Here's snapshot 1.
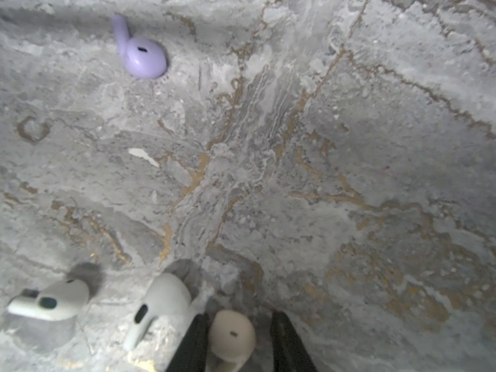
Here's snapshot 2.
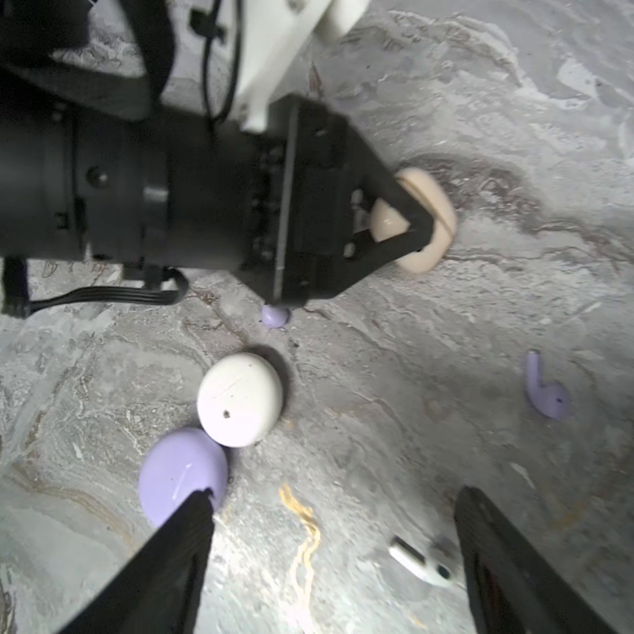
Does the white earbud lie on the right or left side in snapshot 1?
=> Left
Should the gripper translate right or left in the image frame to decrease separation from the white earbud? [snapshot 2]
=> Right
